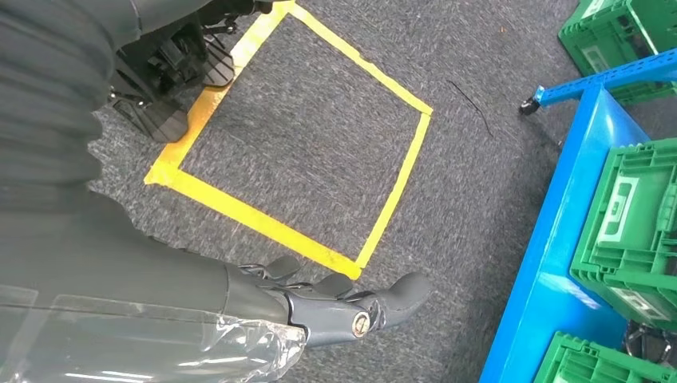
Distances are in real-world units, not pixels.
From pixel <397, 205>, how far is pixel <405, 188>? Answer in a sentence.
Answer:
A straight line from pixel <397, 205> to pixel <405, 188> would be 0.043 metres long.
Could you check which is nearer to the camera, pixel <147, 200> or pixel <405, 188>? Answer in a sentence.
Answer:
The nearer to the camera, of pixel <147, 200> and pixel <405, 188>, is pixel <147, 200>.
Depth difference? pixel <585, 195> vs. pixel <226, 175>. Answer in a sentence.
Answer:
Relative to the camera, pixel <585, 195> is deeper than pixel <226, 175> by 0.093 metres.
How far does pixel <639, 183> sit from pixel <585, 195>? Answer in a sentence.
Answer:
Pixel <639, 183> lies at a distance from pixel <585, 195> of about 0.085 metres.
From where this photo was taken, how far away is pixel <565, 314>? Answer in a sentence.
Answer:
From the viewpoint of this photo, pixel <565, 314> is 0.622 metres away.
Find the distance between pixel <397, 205> and the camera. Tell me briefly.
Answer:
Looking through the camera, pixel <397, 205> is about 0.731 metres away.
